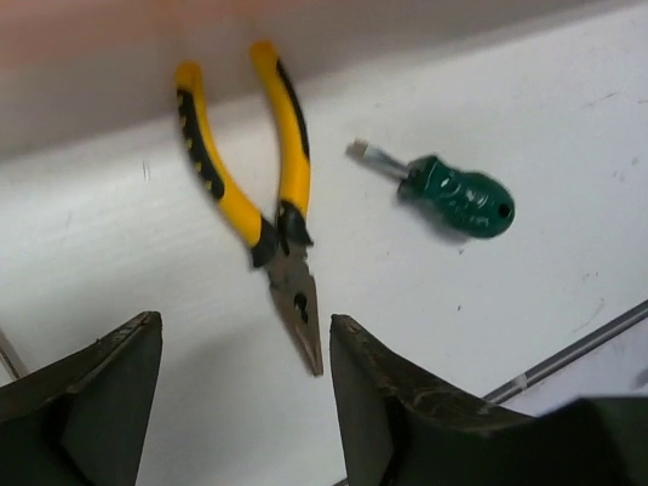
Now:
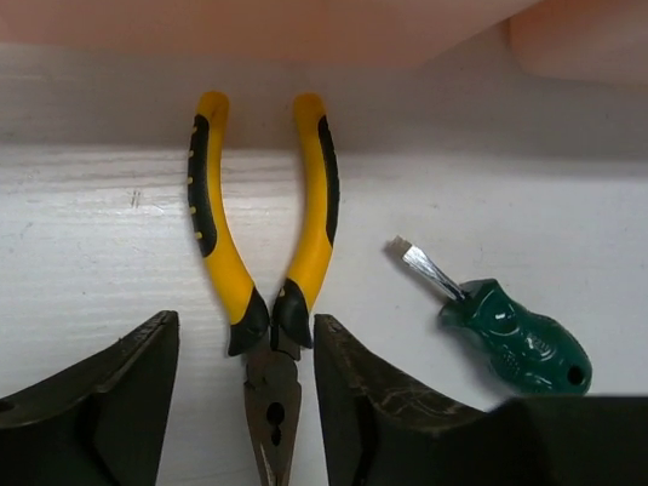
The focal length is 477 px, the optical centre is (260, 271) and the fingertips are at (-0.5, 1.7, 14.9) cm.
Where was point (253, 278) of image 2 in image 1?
[257, 207]
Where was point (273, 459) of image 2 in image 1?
[306, 332]
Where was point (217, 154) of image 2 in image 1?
[204, 114]
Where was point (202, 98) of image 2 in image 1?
[178, 71]
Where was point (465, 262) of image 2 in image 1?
[409, 143]
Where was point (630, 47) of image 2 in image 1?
out of view
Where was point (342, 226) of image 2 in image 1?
[312, 144]
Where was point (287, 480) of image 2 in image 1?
[319, 345]
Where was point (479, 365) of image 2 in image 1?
[434, 222]
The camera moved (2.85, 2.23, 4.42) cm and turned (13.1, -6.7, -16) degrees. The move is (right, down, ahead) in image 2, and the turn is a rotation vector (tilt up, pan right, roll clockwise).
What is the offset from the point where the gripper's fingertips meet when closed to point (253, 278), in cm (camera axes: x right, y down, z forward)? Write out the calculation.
Match in image 1: (257, 207)
Lens distortion: small
Without the rotation = (257, 207) rotated by (-13.1, 6.7, 16) degrees = (315, 325)
Disparity in x = 315 - 253 = 62 px
Pixels from centre = 315 - 260 = 55 px
Depth = (focal length * move right - pixels from centre * move ahead) / disparity = (477 * 2.85 - 55 * 4.42) / 62 = (1359.45 - 243.1) / 62 = 1116.35 / 62 = 18.0 cm
Right of the camera = (x - centre x) * depth / focal length = (253 - 260) * 18.0 / 477 = -0.3 cm
Down from the camera = (y - centre y) * depth / focal length = (278 - 271) * 18.0 / 477 = 0.3 cm
From the fingertips = (right, down, depth) - fingertips = (-0.3, 0.3, 18.0) - (-0.5, 1.7, 14.9) = (0.2, -1.4, 3.1) cm
If I closed now, would that point be between the fingertips? no
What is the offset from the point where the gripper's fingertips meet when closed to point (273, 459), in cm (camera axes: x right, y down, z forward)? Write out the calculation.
Match in image 1: (306, 332)
Lens distortion: small
Without the rotation = (306, 332) rotated by (-13.1, 6.7, 16) degrees = (331, 469)
Disparity in x = 331 - 273 = 58 px
Pixels from centre = 331 - 260 = 71 px
Depth = (focal length * move right - pixels from centre * move ahead) / disparity = (477 * 2.85 - 71 * 4.42) / 58 = (1359.45 - 313.82) / 58 = 1045.63 / 58 = 18.0 cm
Right of the camera = (x - centre x) * depth / focal length = (273 - 260) * 18.0 / 477 = 0.5 cm
Down from the camera = (y - centre y) * depth / focal length = (459 - 271) * 18.0 / 477 = 7.1 cm
From the fingertips = (right, down, depth) - fingertips = (0.5, 7.1, 18.0) - (-0.5, 1.7, 14.9) = (1.0, 5.4, 3.1) cm
If I closed now, would that point be between the fingertips? no
